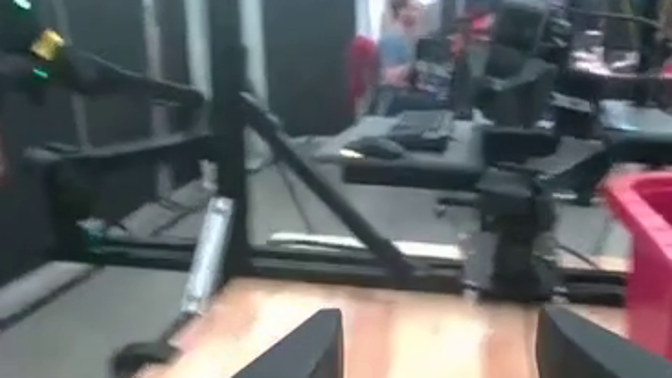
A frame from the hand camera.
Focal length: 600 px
Can you tell how far the surface at column 553, row 362 is from the camera? No need to be exact.
About 9 cm

Would you say the surface at column 390, row 351 or the surface at column 50, row 276 is farther from the camera?
The surface at column 50, row 276

How far off is the surface at column 608, row 373 from whoever took this picture? No need to be exact.
About 7 cm

Find which of the surface at column 404, row 320 and the surface at column 278, row 195 lies farther from the camera.
The surface at column 278, row 195

Depth to the surface at column 145, row 65, please. No need to be exact.
About 359 cm

What's the spatial distance between the surface at column 278, row 195 and the surface at column 50, row 276? No need to be exact.
About 243 cm

In three-dimensional space, how far apart are the surface at column 608, row 373 and the surface at column 553, row 362? No need to be exact.
About 2 cm

